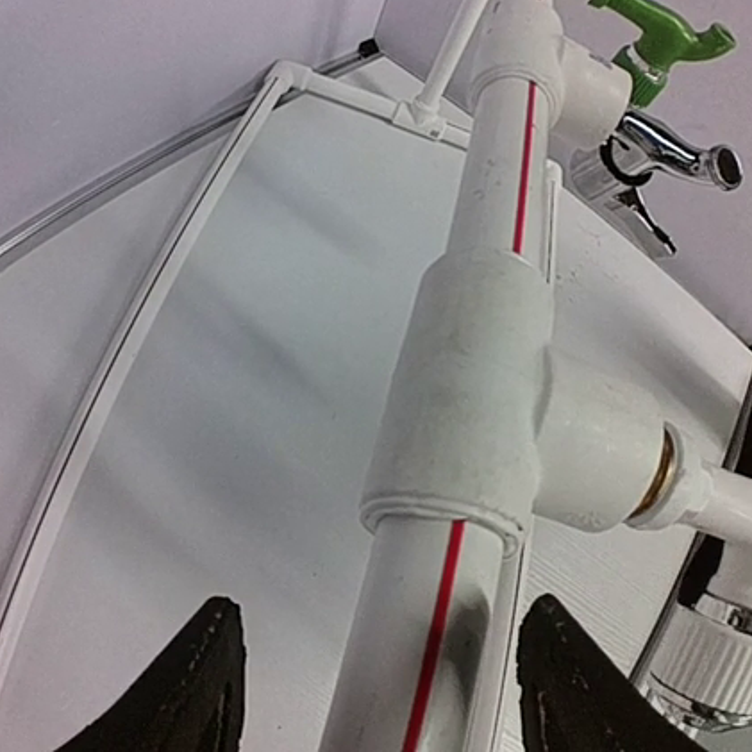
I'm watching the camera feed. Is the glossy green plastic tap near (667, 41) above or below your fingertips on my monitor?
above
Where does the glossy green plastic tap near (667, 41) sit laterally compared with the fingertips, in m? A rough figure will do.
right by 0.17
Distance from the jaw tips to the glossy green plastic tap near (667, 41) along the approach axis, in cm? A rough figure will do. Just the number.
31
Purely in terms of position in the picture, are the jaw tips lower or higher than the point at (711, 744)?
higher
